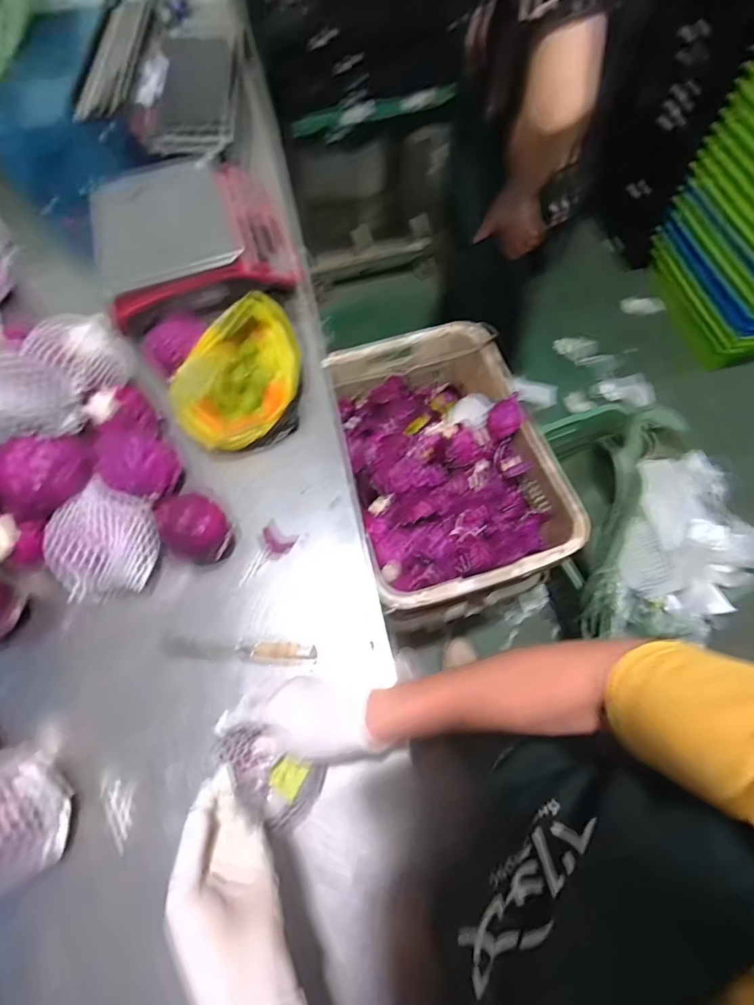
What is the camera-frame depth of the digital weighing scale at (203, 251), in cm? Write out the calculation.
Edge pixels: (95, 269), (280, 213)
True size across the line of sight ≈ 35.0 cm
Size in pixels = √((280 − 95)² + (269 − 213)²) = 193 px
Focal length ≈ 460 px
Depth = focal length × true size ÷ size in pixels = 460 × 35.0 ÷ 193 = 83.4 cm
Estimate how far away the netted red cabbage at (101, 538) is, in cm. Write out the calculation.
Edge pixels: (97, 474), (97, 600)
True size across the line of sight ≈ 16.5 cm
Size in pixels = 600 − 474 = 126 px
Depth = focal length × true size ÷ size in pixels = 460 × 16.5 ÷ 126 = 60.2 cm
